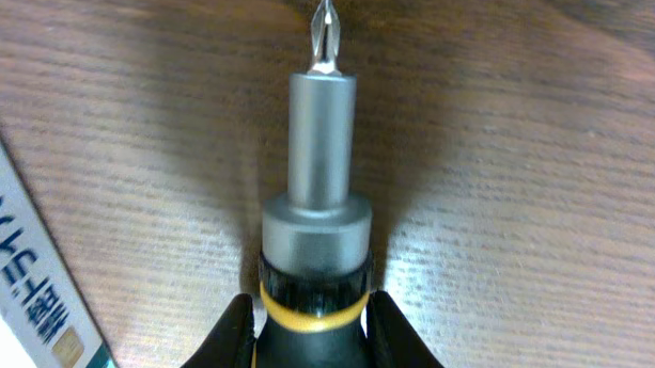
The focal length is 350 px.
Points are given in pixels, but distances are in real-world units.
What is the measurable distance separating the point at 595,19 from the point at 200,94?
75mm

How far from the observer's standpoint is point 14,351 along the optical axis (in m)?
0.082

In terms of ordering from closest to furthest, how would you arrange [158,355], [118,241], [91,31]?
[91,31] < [118,241] < [158,355]

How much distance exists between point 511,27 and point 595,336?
0.331 ft

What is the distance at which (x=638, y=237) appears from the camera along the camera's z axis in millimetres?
86

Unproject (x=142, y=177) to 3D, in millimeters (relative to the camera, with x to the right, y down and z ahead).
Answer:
(-44, -2, 81)

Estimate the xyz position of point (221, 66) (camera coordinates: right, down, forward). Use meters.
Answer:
(-0.021, -0.023, 0.068)

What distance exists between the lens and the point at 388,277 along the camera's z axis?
0.314 feet

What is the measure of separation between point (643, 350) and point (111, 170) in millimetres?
164

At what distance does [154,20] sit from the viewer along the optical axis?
64 millimetres

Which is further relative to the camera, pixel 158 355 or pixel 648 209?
pixel 158 355

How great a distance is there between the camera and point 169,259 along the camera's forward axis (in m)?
0.094

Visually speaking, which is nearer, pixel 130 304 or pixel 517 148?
pixel 517 148

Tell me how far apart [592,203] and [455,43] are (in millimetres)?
52

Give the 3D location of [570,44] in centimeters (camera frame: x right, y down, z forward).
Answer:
(4.5, -2.6, 6.4)

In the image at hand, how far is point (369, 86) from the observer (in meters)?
0.069

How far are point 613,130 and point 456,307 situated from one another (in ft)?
0.196

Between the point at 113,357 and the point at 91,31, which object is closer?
the point at 91,31

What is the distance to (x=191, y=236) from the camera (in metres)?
0.090

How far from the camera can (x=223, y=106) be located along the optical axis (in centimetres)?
7.2

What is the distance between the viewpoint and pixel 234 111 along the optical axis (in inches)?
2.84

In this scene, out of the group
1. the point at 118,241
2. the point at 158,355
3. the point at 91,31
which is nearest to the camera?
the point at 91,31
